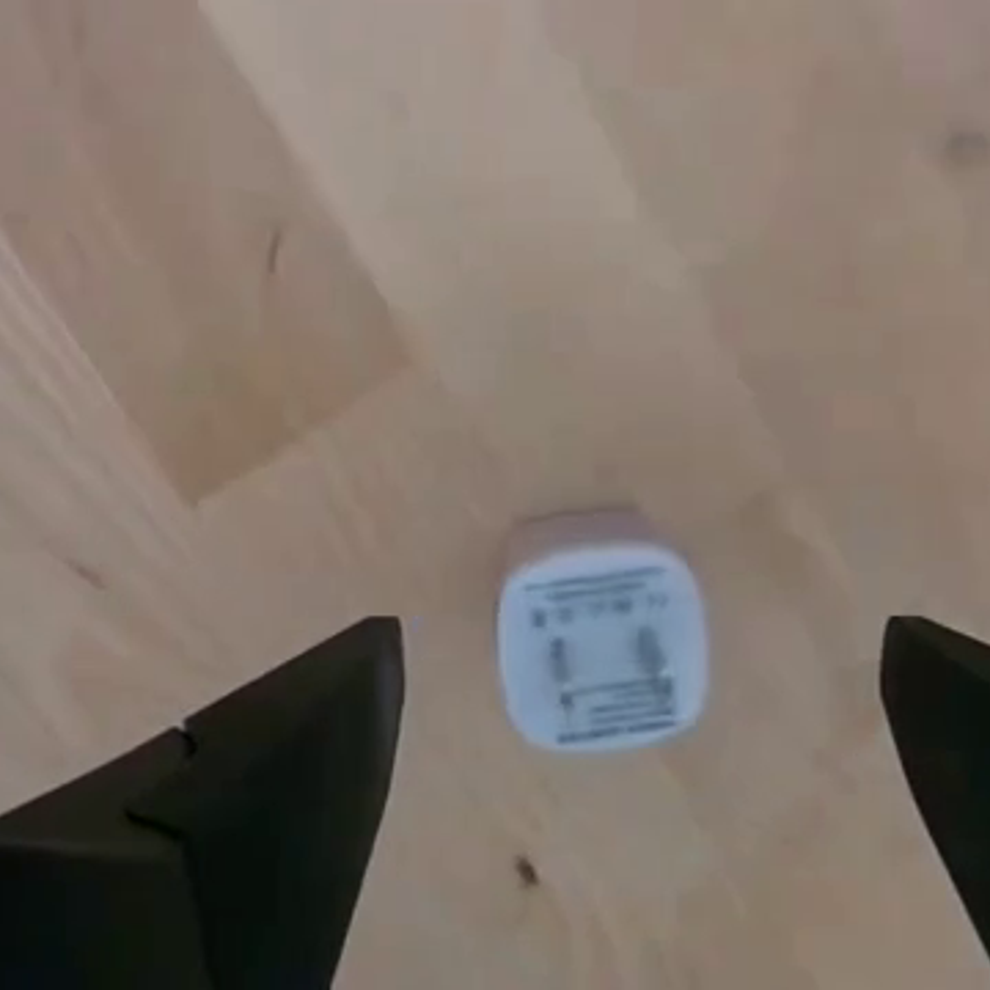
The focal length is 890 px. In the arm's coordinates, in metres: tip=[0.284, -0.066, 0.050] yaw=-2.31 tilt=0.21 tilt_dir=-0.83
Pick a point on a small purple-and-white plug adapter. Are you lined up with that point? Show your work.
Small purple-and-white plug adapter: at (606, 658)
Going straight down, the gripper lands at: (630, 616)
Error right in the picture ≈ -0.003 m
Error up in the picture ≈ -0.007 m
Picture right, in the arm's axes = (cos(yaw), sin(yaw)) = (cos(-2.31), sin(-2.31)) = (-0.674, -0.739)
Picture up, in the arm's axes = (-sin(yaw), cos(yaw)) = (0.739, -0.674)
Move = error right * picture right + error up * picture up = -0.003 * (-0.674, -0.739) + (-0.007) * (0.739, -0.674) = (-0.003, 0.007) m
Goal = tip + move = (0.284, -0.066) + (-0.003, 0.007) = (0.281, -0.059) m
Distance to move = sqrt((-0.003)^2 + 0.007^2) = 0.008 m
Lined up (within 0.02 m)? 0.008 < 0.02, so yes
